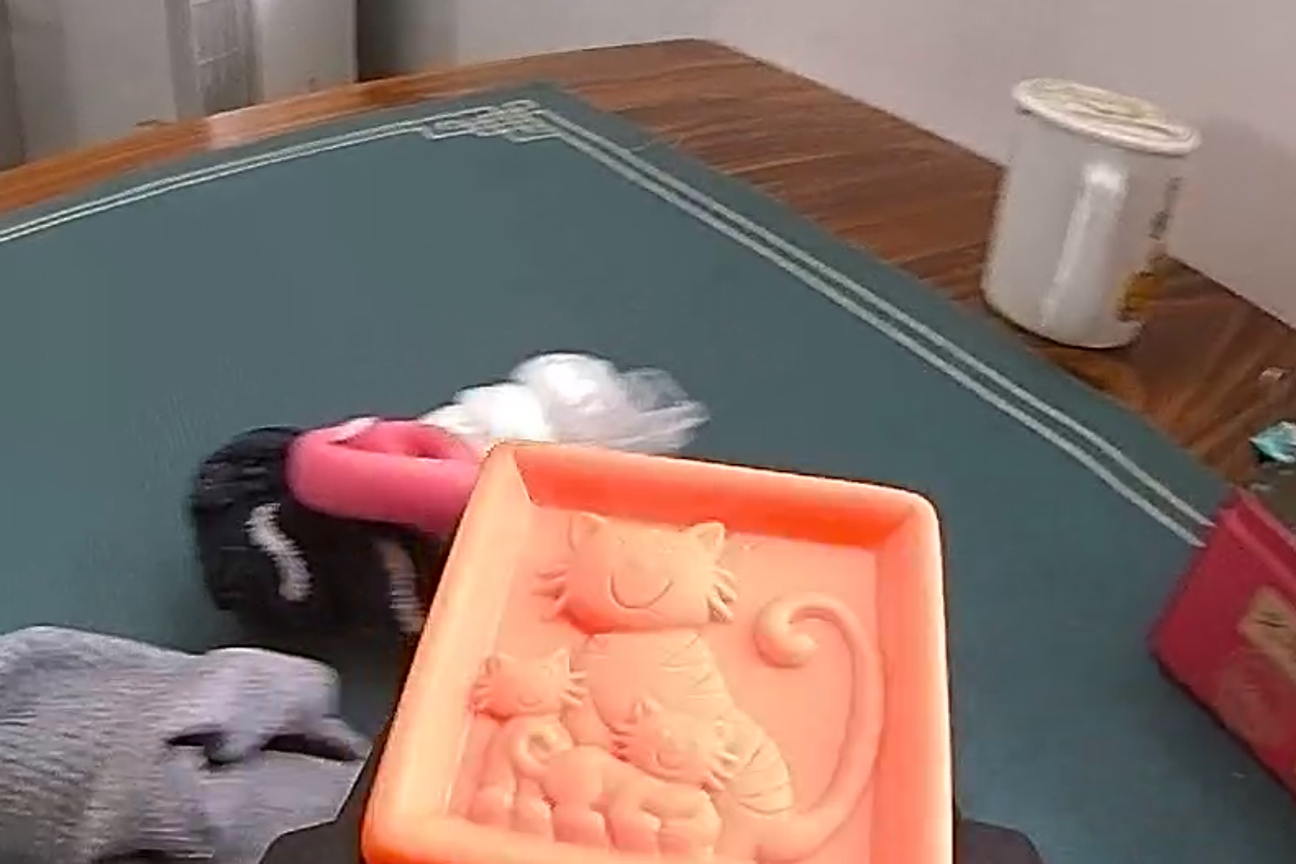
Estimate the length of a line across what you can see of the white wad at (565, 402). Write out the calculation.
Real span: about 7.6 cm
Edges: (450, 401), (701, 404)
Apparent span = sqrt((701 - 450)^2 + (404 - 401)^2) = 251 px
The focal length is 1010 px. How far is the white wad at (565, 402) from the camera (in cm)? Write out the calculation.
Distance = focal length * real span / apparent span = 1010 * 7.6 / 251 = 30.6 cm
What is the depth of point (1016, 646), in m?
0.277
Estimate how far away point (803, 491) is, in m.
0.109
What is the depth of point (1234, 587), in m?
0.240
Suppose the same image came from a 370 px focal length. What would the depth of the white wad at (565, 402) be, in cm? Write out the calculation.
Distance = focal length * real span / apparent span = 370 * 7.6 / 251 = 11.2 cm
